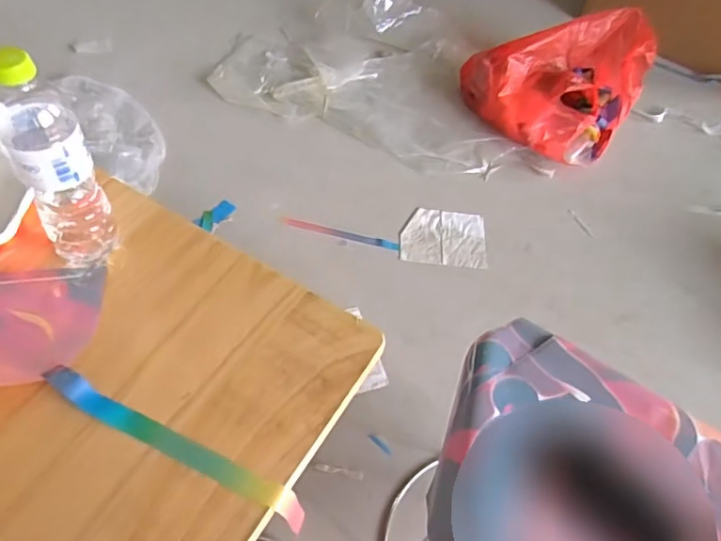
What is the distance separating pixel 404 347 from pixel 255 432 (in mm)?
663

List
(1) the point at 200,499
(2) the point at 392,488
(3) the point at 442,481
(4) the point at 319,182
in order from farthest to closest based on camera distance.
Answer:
(4) the point at 319,182 > (2) the point at 392,488 > (3) the point at 442,481 > (1) the point at 200,499

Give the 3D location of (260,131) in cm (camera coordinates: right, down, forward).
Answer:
(-24.6, -34.2, 138.3)

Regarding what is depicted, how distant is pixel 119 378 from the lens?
0.50 metres

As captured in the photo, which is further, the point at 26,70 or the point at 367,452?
the point at 367,452

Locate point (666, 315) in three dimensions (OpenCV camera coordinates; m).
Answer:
(0.628, 0.093, 1.163)

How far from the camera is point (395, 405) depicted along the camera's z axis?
3.395 ft

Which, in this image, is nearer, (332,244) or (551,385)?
(551,385)

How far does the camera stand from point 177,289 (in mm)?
561

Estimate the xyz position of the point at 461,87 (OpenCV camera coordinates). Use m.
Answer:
(0.289, -0.526, 1.629)

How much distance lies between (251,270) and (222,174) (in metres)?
0.76

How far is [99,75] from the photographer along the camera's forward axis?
147.0 centimetres

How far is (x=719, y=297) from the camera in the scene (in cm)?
115.9

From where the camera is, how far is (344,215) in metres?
1.27

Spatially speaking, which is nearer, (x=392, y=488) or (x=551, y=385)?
(x=551, y=385)

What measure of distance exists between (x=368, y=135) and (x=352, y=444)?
2.567 ft

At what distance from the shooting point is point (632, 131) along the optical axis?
158.0 cm

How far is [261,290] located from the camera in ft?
1.87

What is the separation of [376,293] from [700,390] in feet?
2.14

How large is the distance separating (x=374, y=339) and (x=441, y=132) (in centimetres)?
104.4

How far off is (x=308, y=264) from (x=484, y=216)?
433 mm

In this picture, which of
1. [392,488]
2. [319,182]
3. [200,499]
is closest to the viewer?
[200,499]

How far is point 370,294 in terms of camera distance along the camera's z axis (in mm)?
1175
